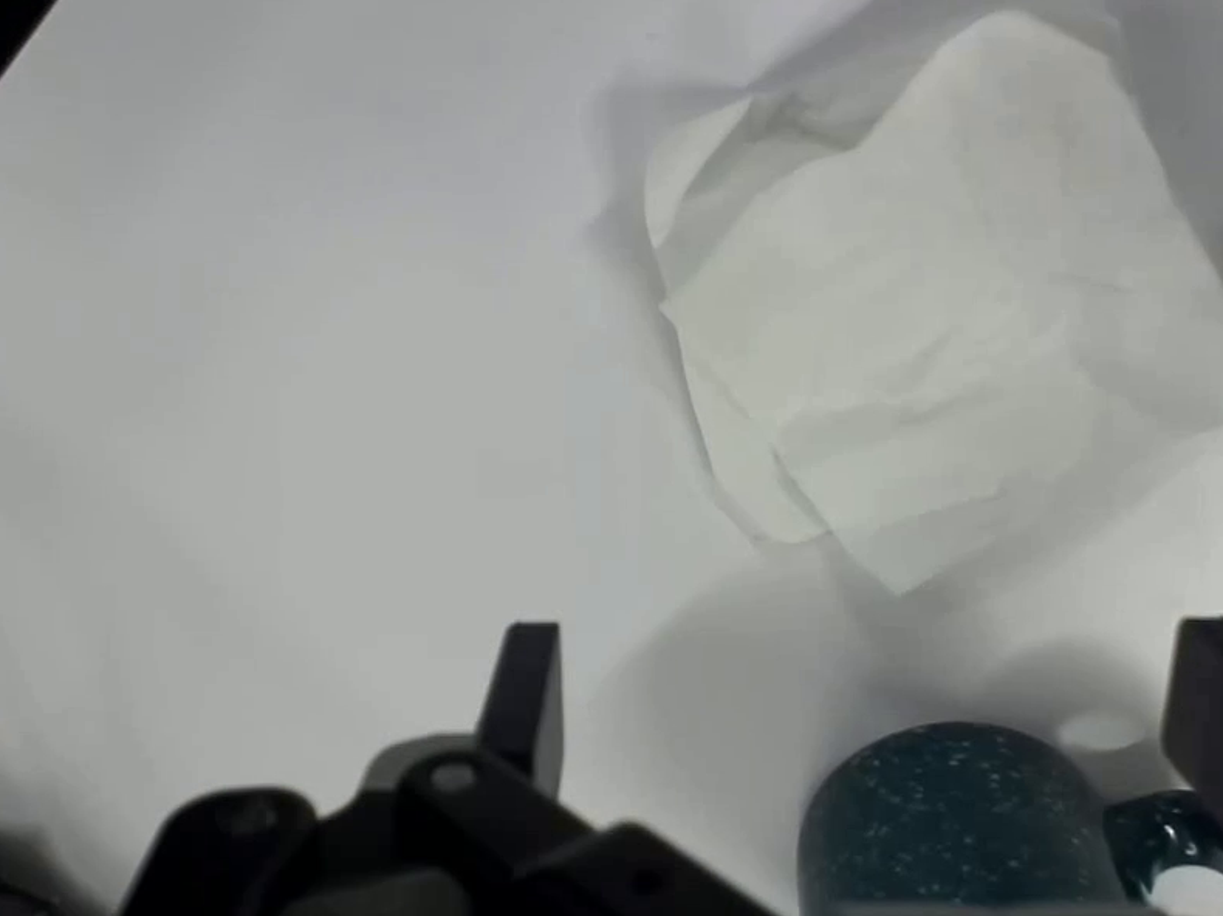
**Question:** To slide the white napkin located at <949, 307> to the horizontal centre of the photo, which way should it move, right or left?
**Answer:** left

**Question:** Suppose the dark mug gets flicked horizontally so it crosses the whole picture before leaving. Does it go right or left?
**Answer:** left

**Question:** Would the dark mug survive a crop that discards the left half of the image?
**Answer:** yes

